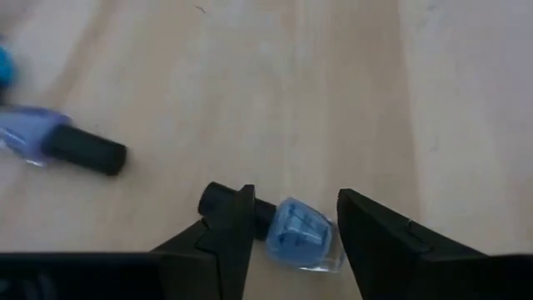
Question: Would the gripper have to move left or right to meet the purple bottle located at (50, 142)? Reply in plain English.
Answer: The lateral correction needed for the purple bottle located at (50, 142) is to the left.

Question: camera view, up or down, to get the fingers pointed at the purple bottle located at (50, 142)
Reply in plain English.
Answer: Pointing the TCP at the purple bottle located at (50, 142) means moving it in the image up.

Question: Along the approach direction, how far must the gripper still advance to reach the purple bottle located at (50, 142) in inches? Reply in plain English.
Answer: Ignoring sideways offset, the purple bottle located at (50, 142) is ahead of the fingertips along the gripper's axis by 0.5 inches.

